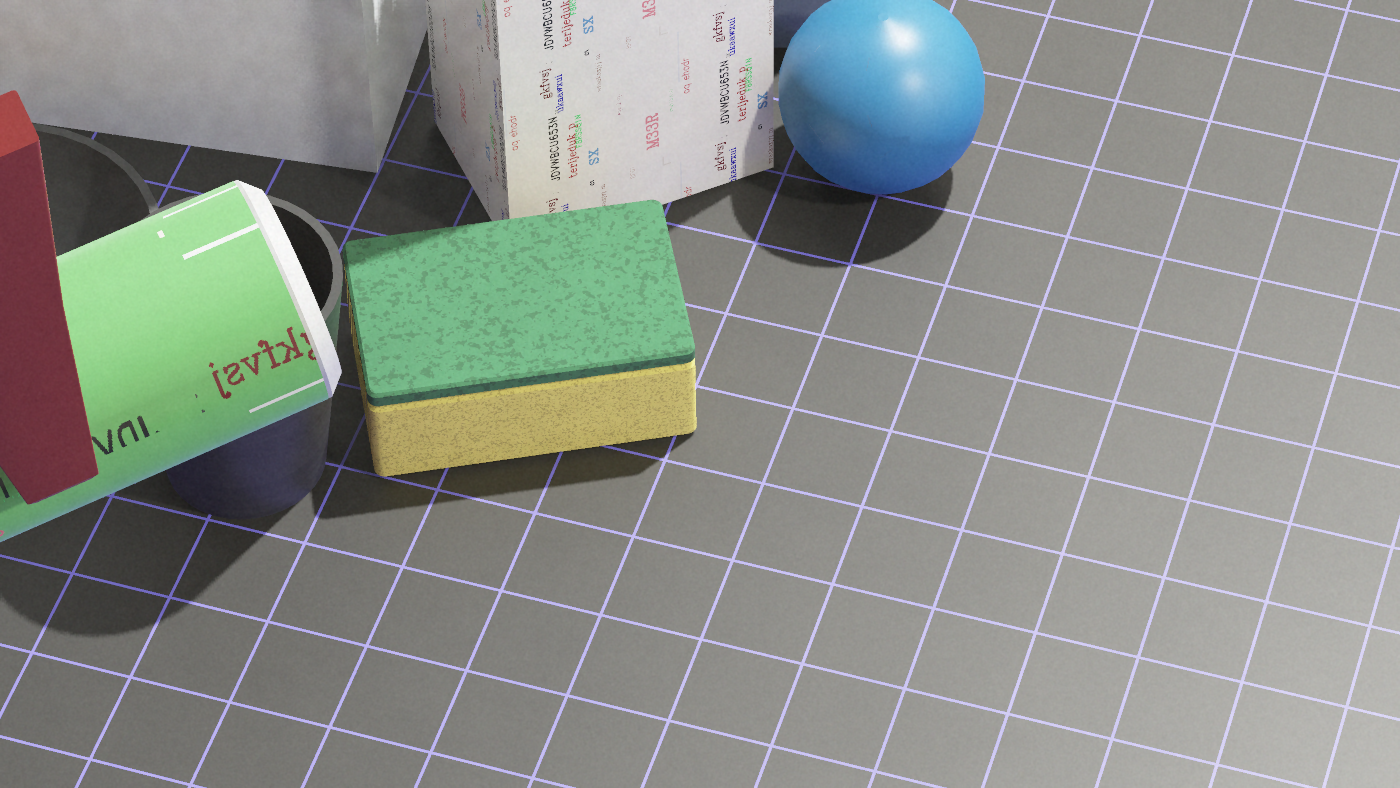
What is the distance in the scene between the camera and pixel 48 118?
1608 mm

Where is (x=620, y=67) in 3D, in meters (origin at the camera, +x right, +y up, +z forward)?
(-0.025, 0.103, 1.526)

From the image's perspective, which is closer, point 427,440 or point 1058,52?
point 427,440

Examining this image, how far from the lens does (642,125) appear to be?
1.551m

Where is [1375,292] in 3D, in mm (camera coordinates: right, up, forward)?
(217, 33, 1555)

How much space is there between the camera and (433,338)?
149.3 cm

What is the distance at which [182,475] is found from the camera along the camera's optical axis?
4.884ft

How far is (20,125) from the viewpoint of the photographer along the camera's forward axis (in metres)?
0.979

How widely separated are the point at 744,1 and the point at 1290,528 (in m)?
0.239

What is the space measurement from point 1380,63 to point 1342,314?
115mm

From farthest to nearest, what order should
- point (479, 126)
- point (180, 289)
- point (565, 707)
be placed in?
1. point (479, 126)
2. point (565, 707)
3. point (180, 289)

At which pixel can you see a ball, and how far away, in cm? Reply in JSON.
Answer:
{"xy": [881, 93], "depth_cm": 153.6}

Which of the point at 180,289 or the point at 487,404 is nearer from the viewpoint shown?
the point at 180,289

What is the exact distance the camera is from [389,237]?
1521mm

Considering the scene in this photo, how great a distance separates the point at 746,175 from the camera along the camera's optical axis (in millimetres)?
1590

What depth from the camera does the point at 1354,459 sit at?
4.953 feet

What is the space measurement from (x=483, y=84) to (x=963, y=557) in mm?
215

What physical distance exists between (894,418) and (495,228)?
13.9 centimetres
